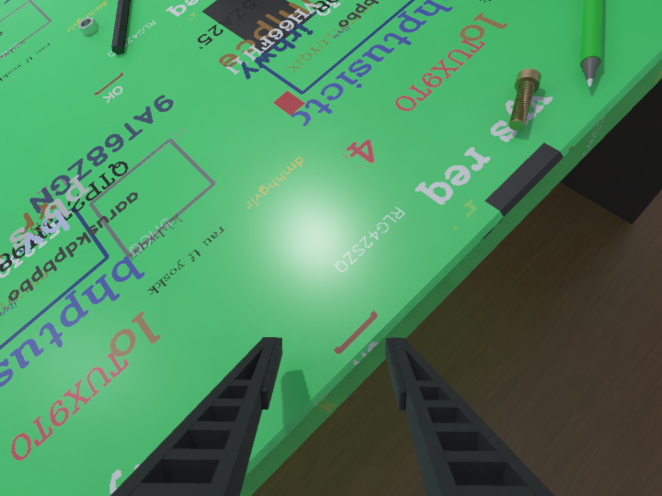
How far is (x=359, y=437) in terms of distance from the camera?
957mm

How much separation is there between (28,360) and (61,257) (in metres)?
0.046

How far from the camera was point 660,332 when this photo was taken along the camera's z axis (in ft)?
3.021

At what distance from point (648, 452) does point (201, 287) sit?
1.018m

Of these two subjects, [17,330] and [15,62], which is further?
[15,62]

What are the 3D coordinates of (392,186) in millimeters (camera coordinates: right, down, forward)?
(25, -25, 172)

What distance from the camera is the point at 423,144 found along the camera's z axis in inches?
7.01

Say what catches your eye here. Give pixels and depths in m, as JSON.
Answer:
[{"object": "nut", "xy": [88, 26], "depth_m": 0.264}, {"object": "bolt", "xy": [524, 96], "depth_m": 0.169}, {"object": "hex key", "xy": [120, 27], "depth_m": 0.254}]

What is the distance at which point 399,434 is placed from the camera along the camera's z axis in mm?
943

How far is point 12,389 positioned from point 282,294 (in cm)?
11.4

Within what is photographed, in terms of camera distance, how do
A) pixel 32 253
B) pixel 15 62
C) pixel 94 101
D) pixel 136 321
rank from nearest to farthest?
1. pixel 136 321
2. pixel 32 253
3. pixel 94 101
4. pixel 15 62

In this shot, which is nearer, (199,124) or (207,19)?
(199,124)

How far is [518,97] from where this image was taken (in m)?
0.170

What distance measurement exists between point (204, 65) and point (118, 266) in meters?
0.118

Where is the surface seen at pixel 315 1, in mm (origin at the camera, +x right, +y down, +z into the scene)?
(-8, -135, 234)

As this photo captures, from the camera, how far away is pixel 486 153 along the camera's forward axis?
6.67 inches

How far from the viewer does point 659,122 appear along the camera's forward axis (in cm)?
79.7

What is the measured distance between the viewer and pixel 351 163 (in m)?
0.182
